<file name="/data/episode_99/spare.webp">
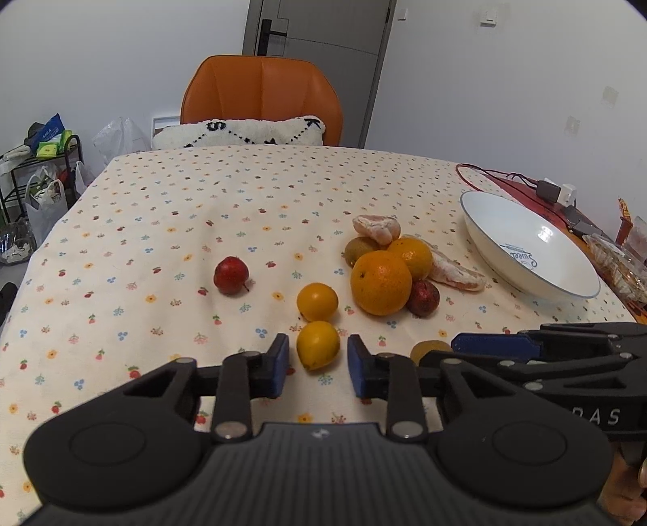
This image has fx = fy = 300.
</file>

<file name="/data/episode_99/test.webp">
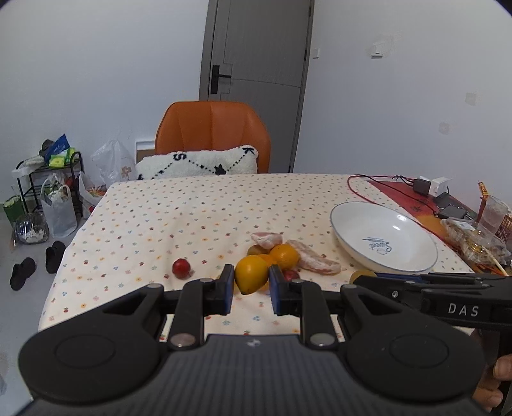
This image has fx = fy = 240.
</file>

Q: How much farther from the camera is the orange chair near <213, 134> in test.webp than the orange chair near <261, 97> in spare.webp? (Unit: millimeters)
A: 176 millimeters
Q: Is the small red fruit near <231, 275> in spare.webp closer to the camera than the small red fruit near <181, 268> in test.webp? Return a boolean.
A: true
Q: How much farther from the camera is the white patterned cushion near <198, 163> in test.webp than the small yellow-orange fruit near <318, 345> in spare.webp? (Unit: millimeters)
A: 681 millimeters
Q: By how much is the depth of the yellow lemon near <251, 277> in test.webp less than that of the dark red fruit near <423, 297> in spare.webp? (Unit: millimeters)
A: 57 millimeters
